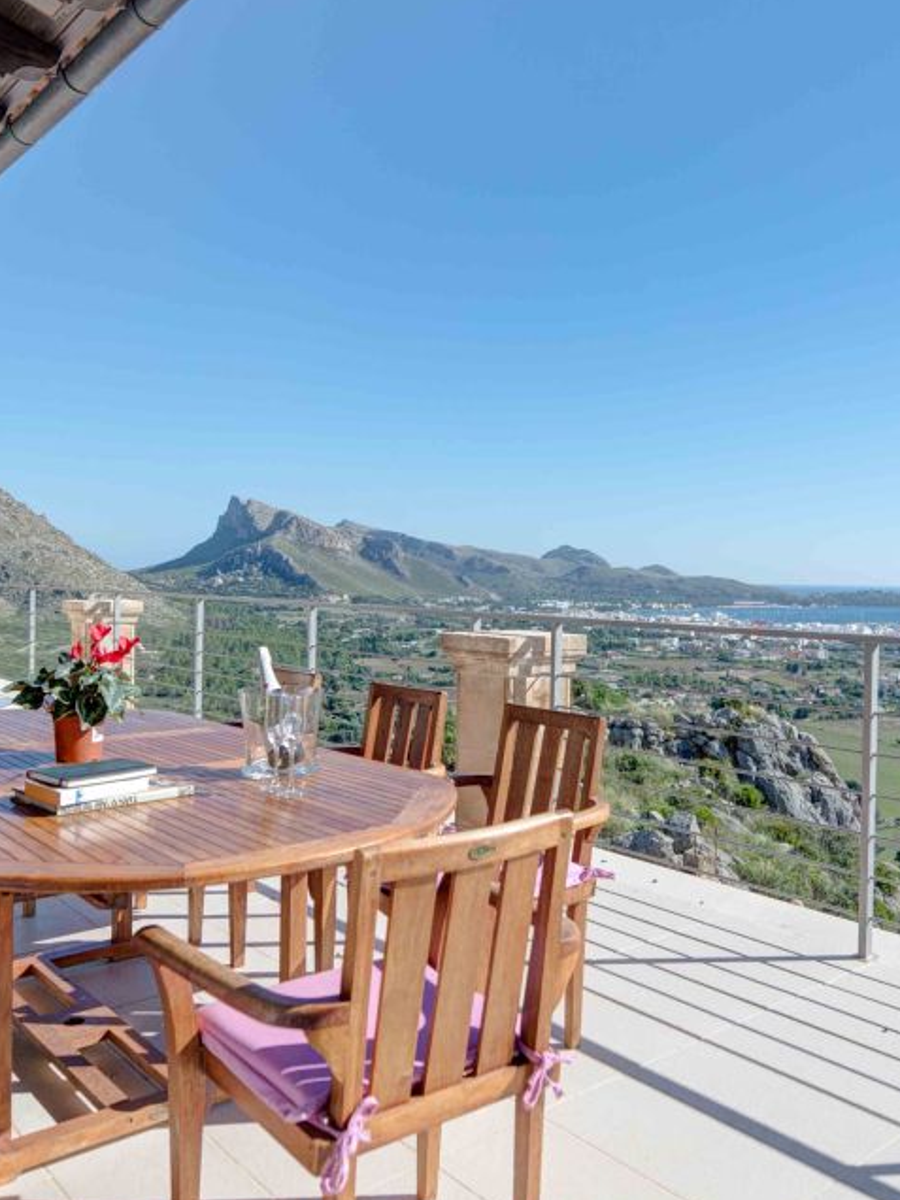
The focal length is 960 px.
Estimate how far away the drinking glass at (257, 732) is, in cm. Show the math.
Edges: (253, 685), (257, 780)
True span ≈ 22.5 cm
Span in the image = √((257 − 253)² + (780 − 685)²) = 95 px
Depth = focal length × true span / span in the image = 960 × 22.5 / 95 = 227.4 cm
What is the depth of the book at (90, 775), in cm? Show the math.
Edges: (26, 778), (155, 769)
True span ≈ 26.9 cm
Span in the image = √((155 − 26)² + (778 − 769)²) = 129 px
Depth = focal length × true span / span in the image = 960 × 26.9 / 129 = 200.2 cm
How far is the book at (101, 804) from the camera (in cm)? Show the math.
Edges: (11, 798), (194, 794)
True span ≈ 37.1 cm
Span in the image = √((194 − 11)² + (798 − 794)²) = 183 px
Depth = focal length × true span / span in the image = 960 × 37.1 / 183 = 194.6 cm
